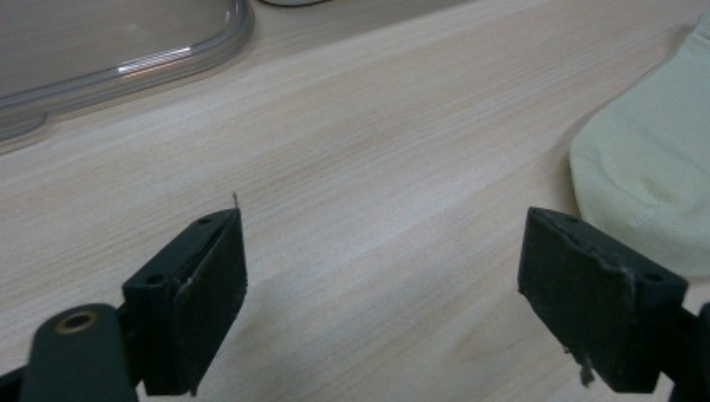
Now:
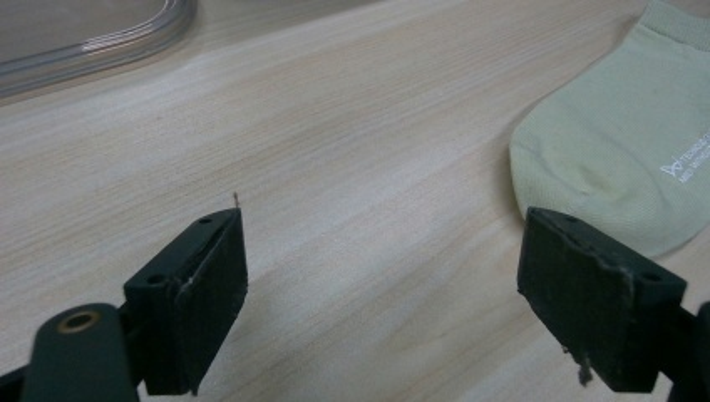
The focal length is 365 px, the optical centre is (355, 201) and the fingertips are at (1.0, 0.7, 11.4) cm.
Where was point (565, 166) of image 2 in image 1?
[629, 178]
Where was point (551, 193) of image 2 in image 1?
[618, 205]
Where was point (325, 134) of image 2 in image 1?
[383, 144]
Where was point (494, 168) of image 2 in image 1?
[552, 179]
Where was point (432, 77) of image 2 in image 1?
[484, 88]
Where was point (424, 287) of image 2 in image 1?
[489, 297]
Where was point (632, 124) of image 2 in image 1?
[694, 135]
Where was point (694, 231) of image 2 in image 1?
out of view
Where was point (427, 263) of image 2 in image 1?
[492, 273]
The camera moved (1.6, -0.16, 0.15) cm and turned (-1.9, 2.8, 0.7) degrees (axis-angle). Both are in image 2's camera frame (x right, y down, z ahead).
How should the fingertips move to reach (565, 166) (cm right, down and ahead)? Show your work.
In image 1: (629, 178)
Lens distortion: small
Without the rotation = (629, 178) rotated by (1.9, -2.8, -0.7) degrees = (602, 164)
Shift in x = 602 − 565 = 37 px
Pixels from centre = 602 − 355 = 247 px
Depth = (focal length × move right − pixels from centre × move ahead) ÷ shift = (365 × 1.6 − 247 × 0.15) ÷ 37 = (584 − 37.05) ÷ 37 = 546.95 ÷ 37 = 14.8 cm
Right of the camera = (x − centre x) × depth ÷ focal length = (565 − 355) × 14.8 ÷ 365 = 8.5 cm
Down from the camera = (y − centre y) × depth ÷ focal length = (166 − 201) × 14.8 ÷ 365 = -1.4 cm
From the fingertips = (right, down, depth) − fingertips = (8.5, -1.4, 14.8) − (1.0, 0.7, 11.4) = (7.5, -2.1, 3.4) cm
Between the fingers? no
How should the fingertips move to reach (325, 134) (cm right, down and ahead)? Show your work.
In image 1: (383, 144)
Lens distortion: small
Without the rotation = (383, 144) rotated by (1.9, -2.8, -0.7) degrees = (364, 131)
Shift in x = 364 − 325 = 39 px
Pixels from centre = 364 − 355 = 9 px
Depth = (focal length × move right − pixels from centre × move ahead) ÷ shift = (365 × 1.6 − 9 × 0.15) ÷ 39 = (584 − 1.35) ÷ 39 = 582.65 ÷ 39 = 14.9 cm
Right of the camera = (x − centre x) × depth ÷ focal length = (325 − 355) × 14.9 ÷ 365 = -1.2 cm
Down from the camera = (y − centre y) × depth ÷ focal length = (134 − 201) × 14.9 ÷ 365 = -2.7 cm
From the fingertips = (right, down, depth) − fingertips = (-1.2, -2.7, 14.9) − (1.0, 0.7, 11.4) = (-2.2, -3.4, 3.5) cm
Between the fingers? no
